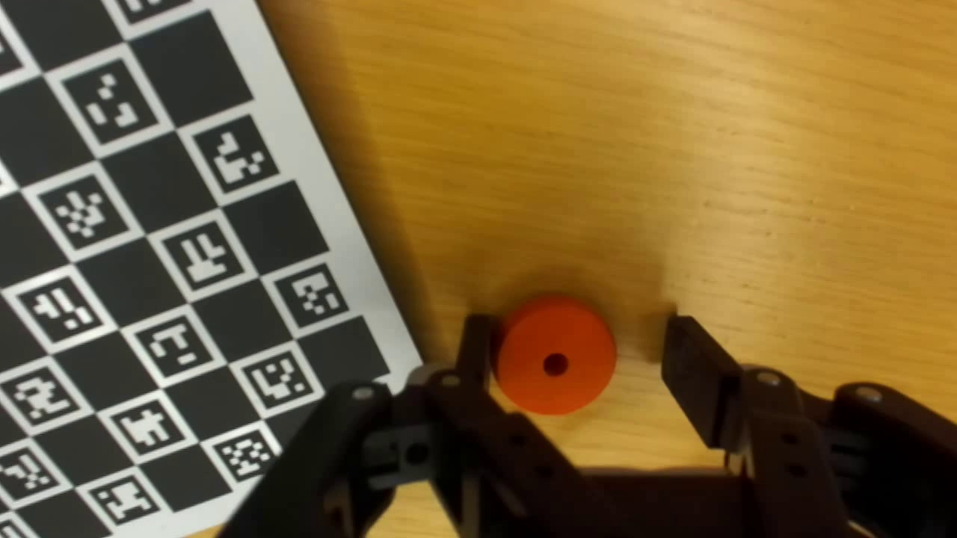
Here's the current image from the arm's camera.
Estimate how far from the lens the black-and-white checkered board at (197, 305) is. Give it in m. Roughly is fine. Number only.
0.15
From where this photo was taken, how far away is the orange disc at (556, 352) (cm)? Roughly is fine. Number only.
16
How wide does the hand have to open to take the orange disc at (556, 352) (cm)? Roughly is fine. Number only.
3
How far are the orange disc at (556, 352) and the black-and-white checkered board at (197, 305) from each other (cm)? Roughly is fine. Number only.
10
